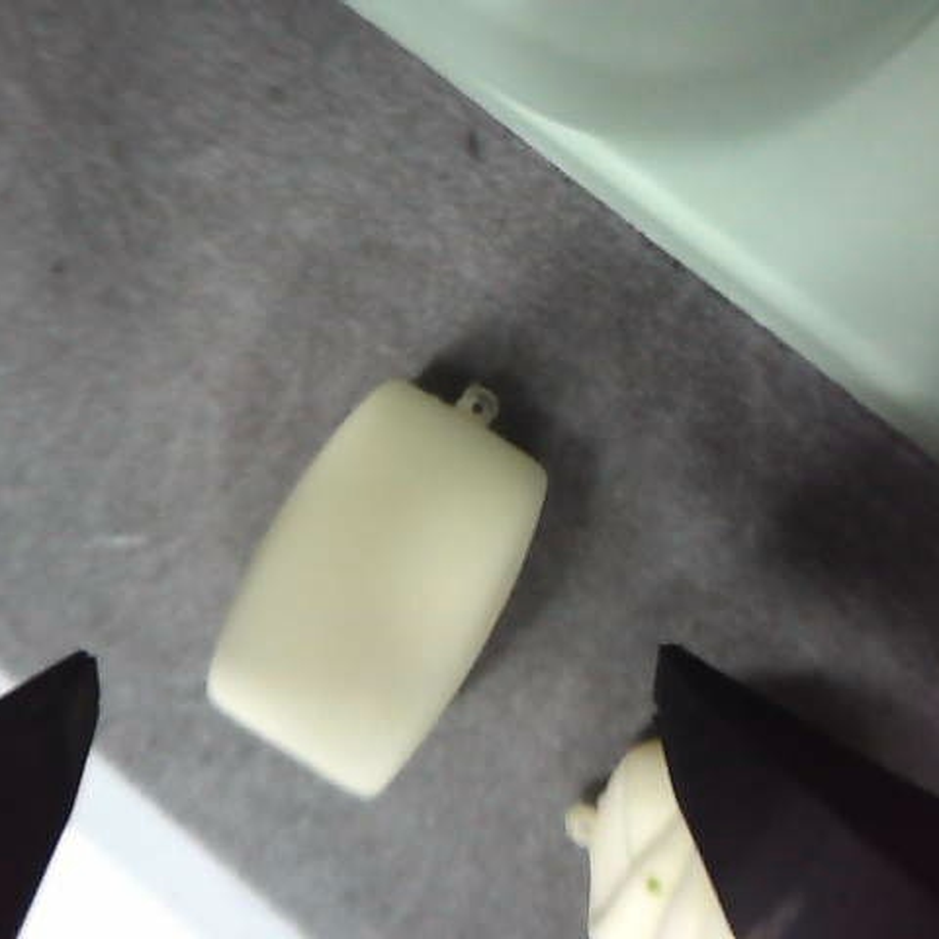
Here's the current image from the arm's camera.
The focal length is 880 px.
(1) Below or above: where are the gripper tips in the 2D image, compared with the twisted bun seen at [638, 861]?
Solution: Above.
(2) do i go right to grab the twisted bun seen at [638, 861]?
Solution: Yes.
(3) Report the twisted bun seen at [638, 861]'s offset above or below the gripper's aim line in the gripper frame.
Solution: Down: 3.8 cm.
